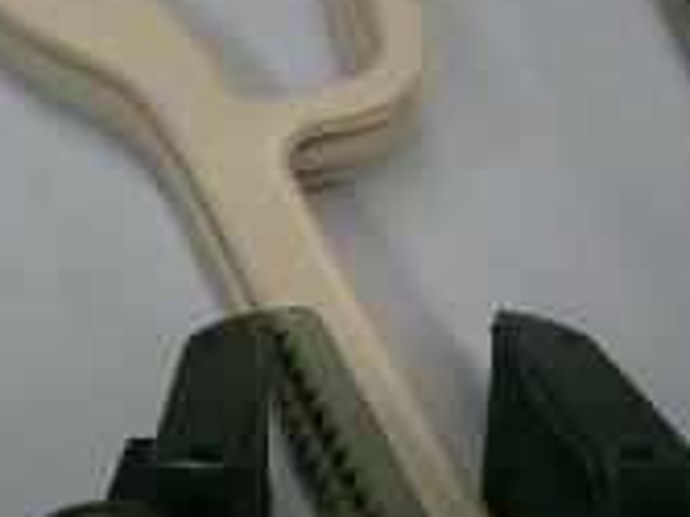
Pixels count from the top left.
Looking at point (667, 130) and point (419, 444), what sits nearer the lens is point (419, 444).
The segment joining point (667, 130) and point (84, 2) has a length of 3 inches.
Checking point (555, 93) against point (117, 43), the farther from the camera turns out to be point (555, 93).
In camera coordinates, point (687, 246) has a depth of 5 inches.
